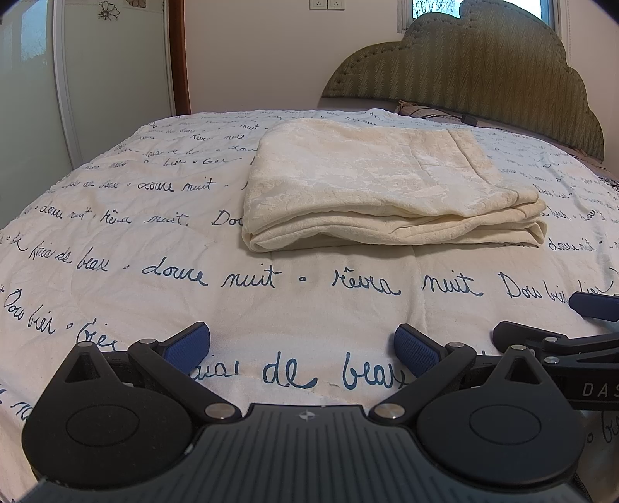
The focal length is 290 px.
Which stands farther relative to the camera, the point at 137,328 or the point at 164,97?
the point at 164,97

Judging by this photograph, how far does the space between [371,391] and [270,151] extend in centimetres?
20.2

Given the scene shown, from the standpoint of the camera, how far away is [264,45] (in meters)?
1.186

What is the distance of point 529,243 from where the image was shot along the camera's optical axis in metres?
0.210

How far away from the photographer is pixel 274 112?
26.03 inches

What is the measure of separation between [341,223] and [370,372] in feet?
0.305

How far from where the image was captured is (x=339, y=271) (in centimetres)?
18.0

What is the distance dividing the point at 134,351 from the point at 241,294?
3.29 inches

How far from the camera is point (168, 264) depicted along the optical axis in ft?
0.599

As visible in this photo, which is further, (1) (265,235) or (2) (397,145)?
(2) (397,145)

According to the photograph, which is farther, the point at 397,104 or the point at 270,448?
the point at 397,104

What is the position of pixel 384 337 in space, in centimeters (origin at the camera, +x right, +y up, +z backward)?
(4.1, -3.9, -14.4)

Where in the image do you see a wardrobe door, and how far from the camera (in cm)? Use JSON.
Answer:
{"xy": [116, 58], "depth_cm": 74.6}

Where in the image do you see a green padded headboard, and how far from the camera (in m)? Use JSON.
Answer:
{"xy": [484, 74], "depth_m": 1.112}

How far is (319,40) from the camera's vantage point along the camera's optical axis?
3.801 ft

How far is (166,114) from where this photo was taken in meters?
1.251

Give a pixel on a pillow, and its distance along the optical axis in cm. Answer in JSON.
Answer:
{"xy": [422, 110], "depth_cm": 113.1}

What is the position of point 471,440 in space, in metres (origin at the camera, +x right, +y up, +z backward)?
(0.036, -0.038, -0.046)

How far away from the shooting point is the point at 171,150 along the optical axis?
398 millimetres

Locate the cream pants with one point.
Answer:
[379,186]

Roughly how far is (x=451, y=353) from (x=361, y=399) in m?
0.050

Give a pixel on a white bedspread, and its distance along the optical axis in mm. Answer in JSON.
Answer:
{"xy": [155, 271], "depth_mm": 176}
